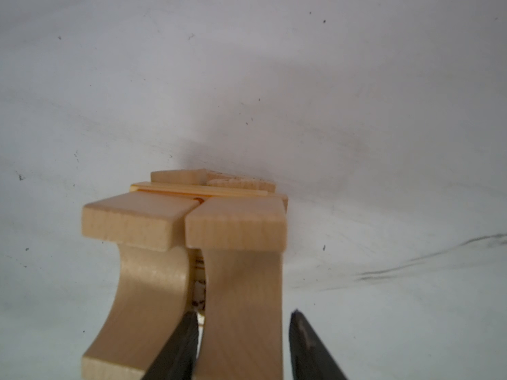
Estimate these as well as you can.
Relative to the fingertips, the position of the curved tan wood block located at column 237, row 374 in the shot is lower.
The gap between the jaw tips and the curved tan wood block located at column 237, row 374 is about 2.5 cm.
